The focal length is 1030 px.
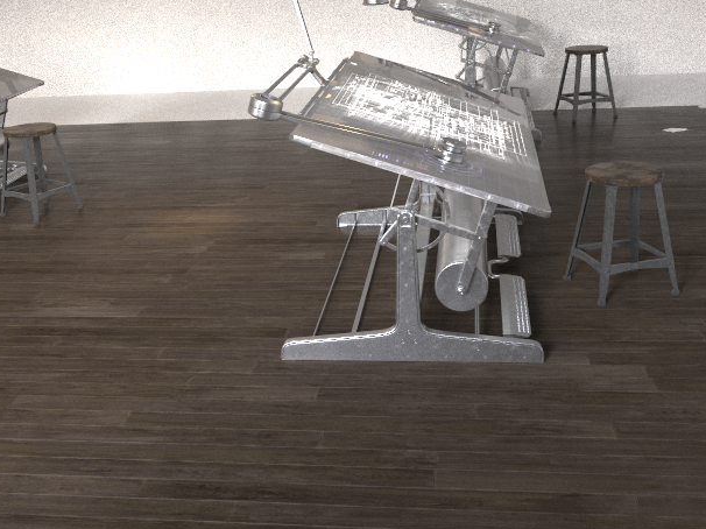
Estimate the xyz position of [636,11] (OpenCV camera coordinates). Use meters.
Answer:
(2.55, -2.29, 9.48)

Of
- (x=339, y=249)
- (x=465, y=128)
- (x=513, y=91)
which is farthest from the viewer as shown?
(x=513, y=91)

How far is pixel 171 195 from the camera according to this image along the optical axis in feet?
20.9

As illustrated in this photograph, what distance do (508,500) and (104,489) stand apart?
3.95 ft

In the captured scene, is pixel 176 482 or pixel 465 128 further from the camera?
pixel 465 128

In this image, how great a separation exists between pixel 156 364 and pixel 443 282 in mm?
1145

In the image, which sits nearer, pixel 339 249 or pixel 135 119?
pixel 339 249

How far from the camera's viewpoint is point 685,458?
317 cm

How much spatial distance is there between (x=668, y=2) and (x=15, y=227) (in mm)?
6326

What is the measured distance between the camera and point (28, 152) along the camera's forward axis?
5.86 m

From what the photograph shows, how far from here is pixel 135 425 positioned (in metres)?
3.48

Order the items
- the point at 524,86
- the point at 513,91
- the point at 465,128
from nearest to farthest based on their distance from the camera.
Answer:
the point at 465,128
the point at 513,91
the point at 524,86

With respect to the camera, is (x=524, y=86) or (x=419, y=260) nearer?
(x=419, y=260)

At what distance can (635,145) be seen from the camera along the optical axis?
703 cm

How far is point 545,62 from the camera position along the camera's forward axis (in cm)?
971

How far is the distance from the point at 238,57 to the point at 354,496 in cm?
757

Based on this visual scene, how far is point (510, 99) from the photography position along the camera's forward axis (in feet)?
17.5

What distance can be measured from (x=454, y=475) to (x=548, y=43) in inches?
284

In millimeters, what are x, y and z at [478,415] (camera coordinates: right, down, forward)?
(414, 502, 3473)

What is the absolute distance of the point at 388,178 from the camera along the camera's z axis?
6497mm

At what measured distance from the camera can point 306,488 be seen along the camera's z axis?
10.1 feet

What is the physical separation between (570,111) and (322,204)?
303 centimetres

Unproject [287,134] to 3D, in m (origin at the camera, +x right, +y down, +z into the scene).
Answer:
(-0.51, -1.00, 7.93)
